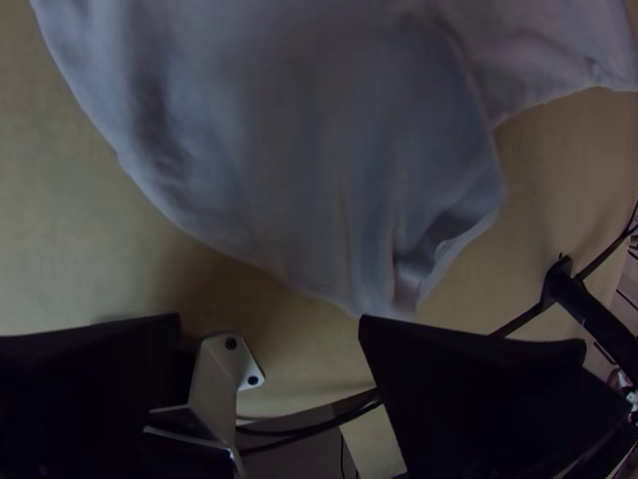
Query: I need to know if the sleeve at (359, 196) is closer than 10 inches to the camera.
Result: Yes
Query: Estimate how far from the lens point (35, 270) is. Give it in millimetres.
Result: Approx. 138 millimetres
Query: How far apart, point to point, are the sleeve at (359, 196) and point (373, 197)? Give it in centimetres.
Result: Approx. 0.8 centimetres
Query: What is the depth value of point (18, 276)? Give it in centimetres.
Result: Approx. 13.5 centimetres
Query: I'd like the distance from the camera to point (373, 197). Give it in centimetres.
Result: Approx. 16.5 centimetres
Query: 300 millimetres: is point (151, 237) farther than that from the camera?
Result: No
